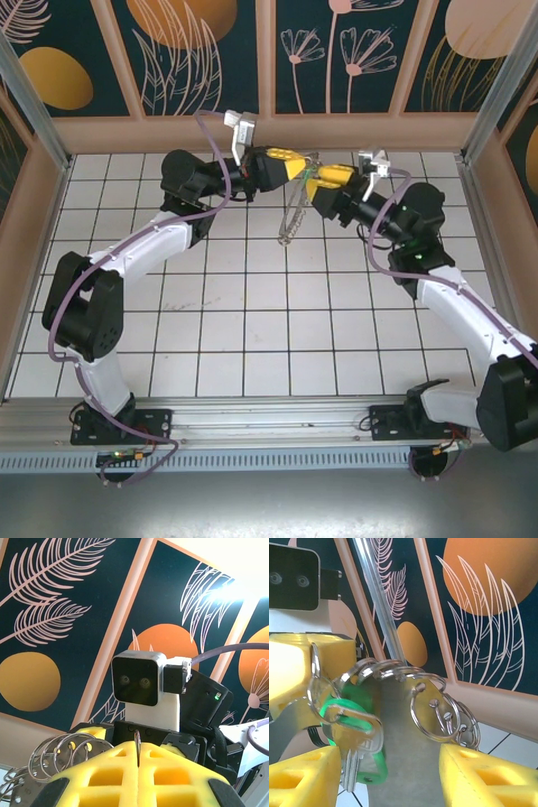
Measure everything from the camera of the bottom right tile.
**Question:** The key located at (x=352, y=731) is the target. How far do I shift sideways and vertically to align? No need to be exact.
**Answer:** 15 mm to the left and 10 mm up should do it.

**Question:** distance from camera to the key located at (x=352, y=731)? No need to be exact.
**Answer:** About 92 mm from the camera.

